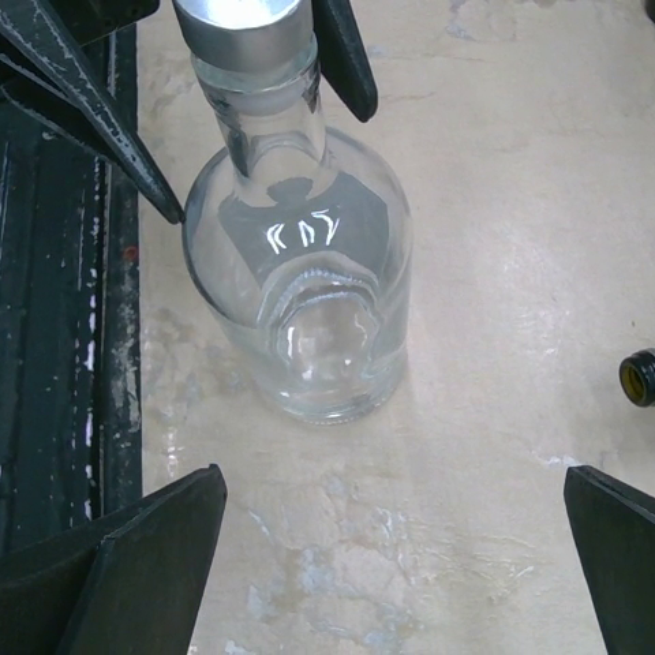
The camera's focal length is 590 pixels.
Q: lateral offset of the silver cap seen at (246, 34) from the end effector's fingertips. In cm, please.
It comes to 3.3 cm left.
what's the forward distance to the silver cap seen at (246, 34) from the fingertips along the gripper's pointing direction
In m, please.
About 0.063 m.
